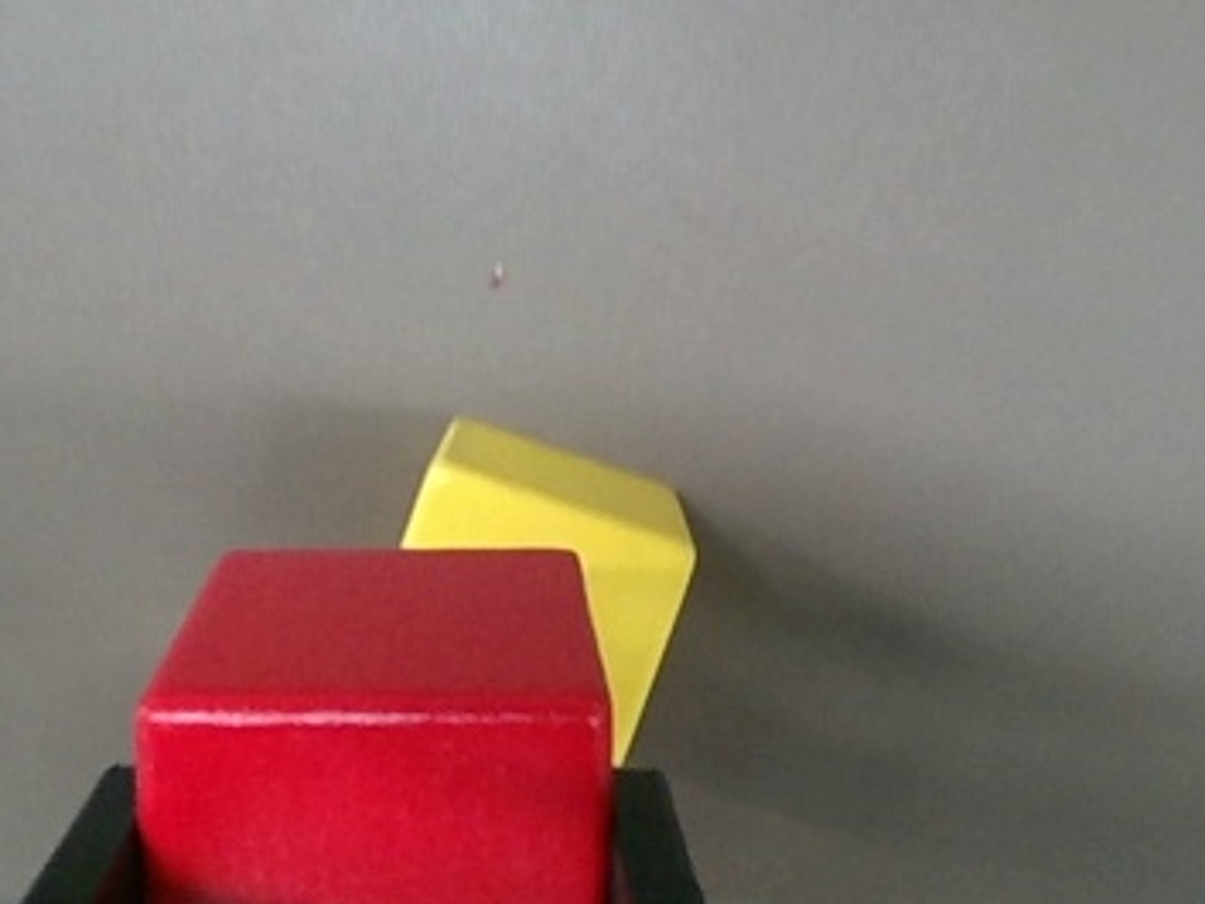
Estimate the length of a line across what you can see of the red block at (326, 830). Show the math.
Real size ~ 4.9 cm
Edges: (138, 830), (609, 830)
Apparent size = 609 - 138 = 471 px
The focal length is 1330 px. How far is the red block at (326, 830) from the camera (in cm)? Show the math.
Distance from the camera = focal length * real size / apparent size = 1330 * 4.9 / 471 = 13.8 cm
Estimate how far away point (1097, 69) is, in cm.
26.2
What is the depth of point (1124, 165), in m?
0.264
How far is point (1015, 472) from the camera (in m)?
0.272
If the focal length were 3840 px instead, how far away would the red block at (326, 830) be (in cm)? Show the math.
Distance from the camera = focal length * real size / apparent size = 3840 * 4.9 / 471 = 39.9 cm
